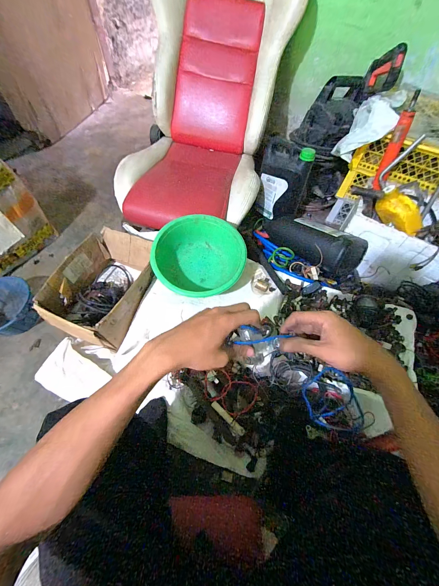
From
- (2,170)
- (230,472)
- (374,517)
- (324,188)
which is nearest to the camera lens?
(374,517)

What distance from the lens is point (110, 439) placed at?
25.6cm

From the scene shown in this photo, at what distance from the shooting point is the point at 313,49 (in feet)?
3.091

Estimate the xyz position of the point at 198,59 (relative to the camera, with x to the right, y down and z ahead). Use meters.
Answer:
(-0.078, -0.870, 0.899)

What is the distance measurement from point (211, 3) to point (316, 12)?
379 mm

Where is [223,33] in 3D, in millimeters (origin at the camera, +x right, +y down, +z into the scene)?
(15, -925, 858)

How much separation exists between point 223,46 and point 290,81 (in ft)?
1.106

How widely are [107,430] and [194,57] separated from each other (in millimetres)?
1205

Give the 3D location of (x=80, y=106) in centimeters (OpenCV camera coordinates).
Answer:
(-78.0, -104.2, 135.1)

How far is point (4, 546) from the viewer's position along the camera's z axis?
200mm

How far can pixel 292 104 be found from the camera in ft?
3.603

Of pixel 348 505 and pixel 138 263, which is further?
pixel 138 263

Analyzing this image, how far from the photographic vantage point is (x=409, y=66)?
2.760 feet

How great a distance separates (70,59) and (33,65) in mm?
236

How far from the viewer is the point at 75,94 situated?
130.5 centimetres

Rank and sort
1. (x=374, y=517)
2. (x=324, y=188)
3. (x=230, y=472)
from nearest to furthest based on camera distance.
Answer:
(x=374, y=517), (x=230, y=472), (x=324, y=188)

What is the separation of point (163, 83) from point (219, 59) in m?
0.229

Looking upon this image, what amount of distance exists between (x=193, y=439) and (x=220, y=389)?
0.157 m

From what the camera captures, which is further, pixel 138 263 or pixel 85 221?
pixel 85 221

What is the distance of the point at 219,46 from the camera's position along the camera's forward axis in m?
0.881

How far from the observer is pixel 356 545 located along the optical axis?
516 millimetres

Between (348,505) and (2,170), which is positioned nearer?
(348,505)

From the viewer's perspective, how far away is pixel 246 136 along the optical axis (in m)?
1.001
